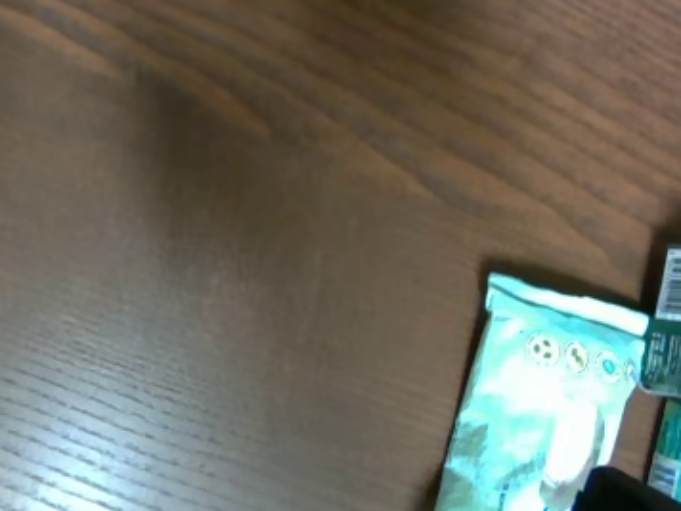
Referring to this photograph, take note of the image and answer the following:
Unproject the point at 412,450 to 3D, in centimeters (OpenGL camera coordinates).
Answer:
(3.0, -8.4, -26.8)

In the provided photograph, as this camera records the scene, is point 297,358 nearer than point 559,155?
Yes

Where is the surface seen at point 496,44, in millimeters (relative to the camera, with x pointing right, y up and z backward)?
(65, 89, -277)

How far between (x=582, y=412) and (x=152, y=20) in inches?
9.14

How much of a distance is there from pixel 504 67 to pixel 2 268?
0.732 feet

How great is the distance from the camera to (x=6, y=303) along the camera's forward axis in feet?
0.754

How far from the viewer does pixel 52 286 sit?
234mm

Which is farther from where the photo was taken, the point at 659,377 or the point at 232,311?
the point at 659,377

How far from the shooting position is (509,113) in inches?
10.96

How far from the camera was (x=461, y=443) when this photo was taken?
0.861ft

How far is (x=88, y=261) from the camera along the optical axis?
9.34 inches

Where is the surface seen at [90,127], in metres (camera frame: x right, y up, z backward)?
(-0.098, 0.051, -0.238)

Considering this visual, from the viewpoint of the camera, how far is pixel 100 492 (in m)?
0.238

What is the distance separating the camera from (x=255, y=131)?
0.253m

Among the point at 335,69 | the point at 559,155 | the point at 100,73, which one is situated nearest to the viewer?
the point at 100,73

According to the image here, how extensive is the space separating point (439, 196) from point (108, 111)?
0.140 m

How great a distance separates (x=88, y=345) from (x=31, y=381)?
1.05 inches

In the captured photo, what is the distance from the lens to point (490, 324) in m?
0.261

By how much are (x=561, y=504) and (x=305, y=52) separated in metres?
0.208

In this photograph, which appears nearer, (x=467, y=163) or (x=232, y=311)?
(x=232, y=311)

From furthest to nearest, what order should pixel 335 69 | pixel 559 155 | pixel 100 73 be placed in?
pixel 559 155
pixel 335 69
pixel 100 73

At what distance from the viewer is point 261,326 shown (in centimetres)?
25.3

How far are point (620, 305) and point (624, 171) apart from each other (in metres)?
0.059
